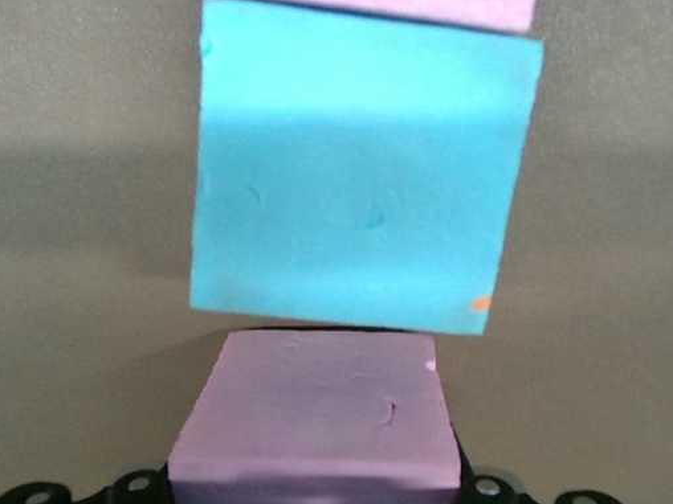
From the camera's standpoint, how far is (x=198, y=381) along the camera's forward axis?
0.171m

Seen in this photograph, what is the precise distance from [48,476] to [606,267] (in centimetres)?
20.1

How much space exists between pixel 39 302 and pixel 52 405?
37 millimetres

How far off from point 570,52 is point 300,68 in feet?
0.300

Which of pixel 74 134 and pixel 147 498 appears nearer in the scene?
pixel 147 498

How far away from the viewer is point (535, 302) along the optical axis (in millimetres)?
162

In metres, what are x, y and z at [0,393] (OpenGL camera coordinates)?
(-0.111, -0.047, -0.172)

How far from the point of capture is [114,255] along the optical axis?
0.159m

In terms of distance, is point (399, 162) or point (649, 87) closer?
point (399, 162)

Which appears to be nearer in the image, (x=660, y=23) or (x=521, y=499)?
(x=521, y=499)

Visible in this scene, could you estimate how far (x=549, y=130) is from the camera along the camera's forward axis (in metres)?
0.148

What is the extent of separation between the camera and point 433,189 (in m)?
0.097

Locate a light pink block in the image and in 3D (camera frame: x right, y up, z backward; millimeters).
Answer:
(309, 445), at (-6, -42, -110)

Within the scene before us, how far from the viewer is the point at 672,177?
0.495 feet

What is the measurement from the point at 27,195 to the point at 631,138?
0.588 ft

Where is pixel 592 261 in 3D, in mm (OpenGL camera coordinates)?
(81, -3, -158)

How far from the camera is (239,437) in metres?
0.112

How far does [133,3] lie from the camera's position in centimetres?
14.0
